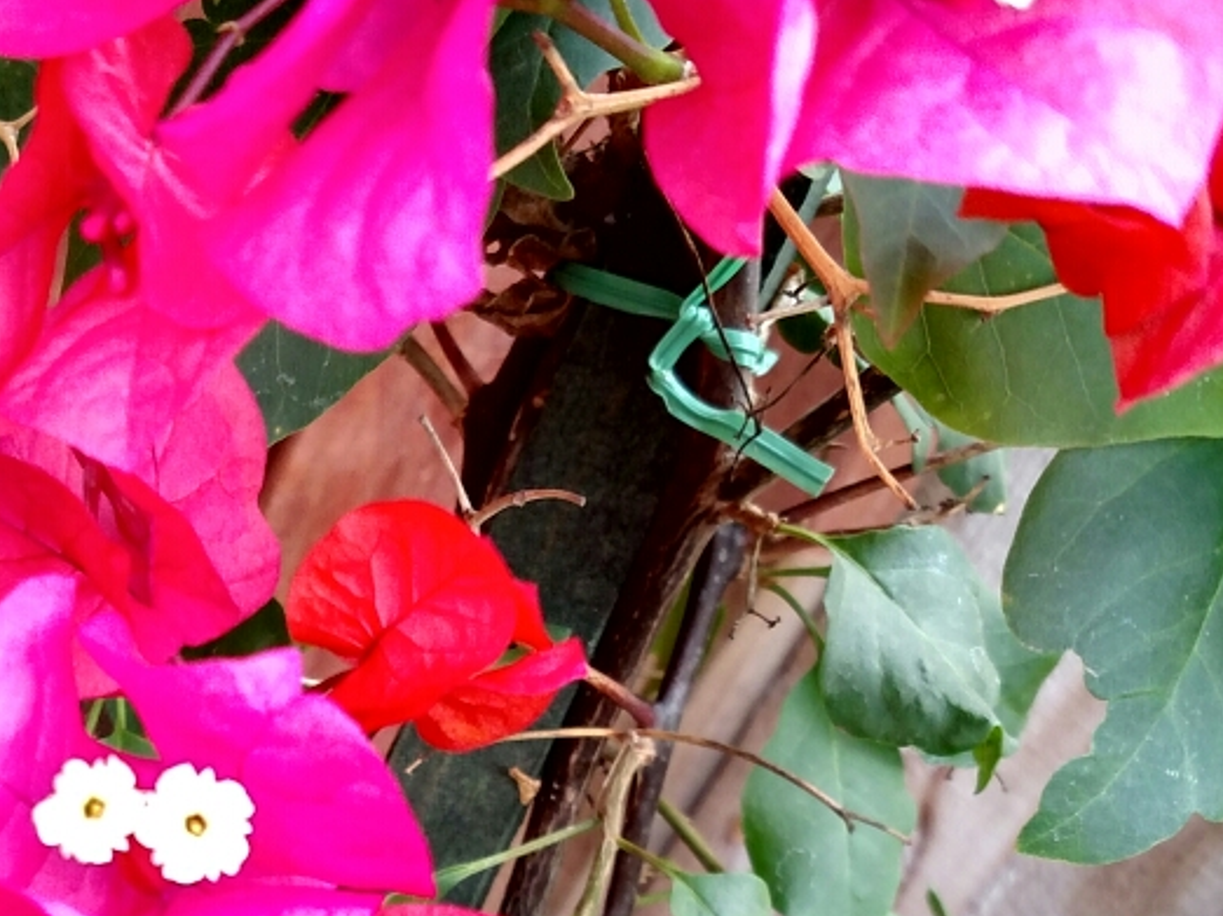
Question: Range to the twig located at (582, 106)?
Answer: 21.1 centimetres.

